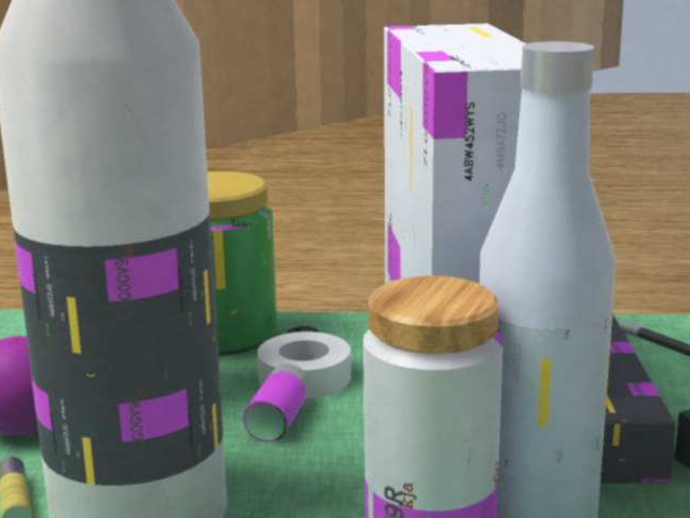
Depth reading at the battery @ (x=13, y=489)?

The depth is 0.534 m.

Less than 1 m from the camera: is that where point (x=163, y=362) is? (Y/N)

Y

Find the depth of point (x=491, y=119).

It's roughly 0.499 m from the lens.

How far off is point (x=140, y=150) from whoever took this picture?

I'd say 0.442 m.

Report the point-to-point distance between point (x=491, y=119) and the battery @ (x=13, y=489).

About 0.297 m, straight-line.

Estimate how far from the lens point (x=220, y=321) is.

About 0.701 m.

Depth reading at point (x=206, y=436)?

0.506 m, roughly.

